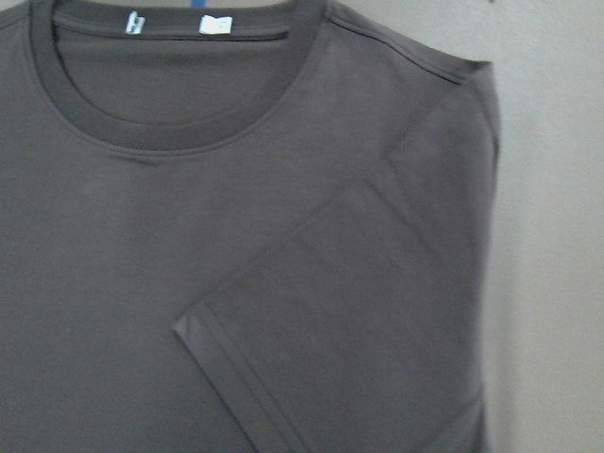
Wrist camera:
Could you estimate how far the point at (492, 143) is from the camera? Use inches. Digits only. 10.0
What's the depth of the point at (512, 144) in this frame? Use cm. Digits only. 25.4
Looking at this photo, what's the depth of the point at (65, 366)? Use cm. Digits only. 24.9
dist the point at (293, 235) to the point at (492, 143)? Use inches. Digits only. 5.0
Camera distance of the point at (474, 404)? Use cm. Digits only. 22.8
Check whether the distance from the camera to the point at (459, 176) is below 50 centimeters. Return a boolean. True
